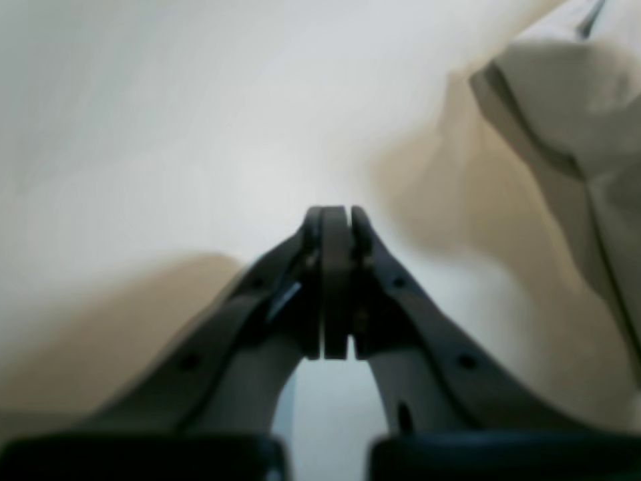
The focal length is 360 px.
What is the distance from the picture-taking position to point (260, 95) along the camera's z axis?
0.150m

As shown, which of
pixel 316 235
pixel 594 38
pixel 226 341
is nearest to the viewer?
pixel 226 341

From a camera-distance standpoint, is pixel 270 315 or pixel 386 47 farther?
pixel 386 47

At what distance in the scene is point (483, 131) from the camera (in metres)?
0.181

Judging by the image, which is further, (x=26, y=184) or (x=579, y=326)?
(x=579, y=326)

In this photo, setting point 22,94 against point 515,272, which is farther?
point 515,272

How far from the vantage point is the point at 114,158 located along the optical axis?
0.433 feet

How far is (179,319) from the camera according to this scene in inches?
5.15

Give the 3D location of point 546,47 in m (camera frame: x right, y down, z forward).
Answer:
(0.106, -0.090, 0.166)

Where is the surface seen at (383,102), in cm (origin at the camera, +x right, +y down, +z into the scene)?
(2.9, -6.3, 16.5)

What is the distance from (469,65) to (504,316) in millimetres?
128

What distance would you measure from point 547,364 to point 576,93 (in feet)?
0.443

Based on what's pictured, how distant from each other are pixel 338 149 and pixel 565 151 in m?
0.133

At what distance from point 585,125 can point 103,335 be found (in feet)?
0.762

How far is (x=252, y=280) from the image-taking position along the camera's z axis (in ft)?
0.289

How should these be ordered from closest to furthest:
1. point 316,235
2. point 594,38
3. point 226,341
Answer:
point 226,341, point 316,235, point 594,38

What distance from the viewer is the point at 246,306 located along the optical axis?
78 millimetres

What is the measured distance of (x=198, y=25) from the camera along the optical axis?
146 millimetres

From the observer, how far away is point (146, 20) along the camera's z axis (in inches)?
5.52

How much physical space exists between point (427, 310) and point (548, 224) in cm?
15.1

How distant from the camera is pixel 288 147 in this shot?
0.494ft

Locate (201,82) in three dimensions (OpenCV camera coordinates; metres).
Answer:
(-0.046, -0.061, 0.144)
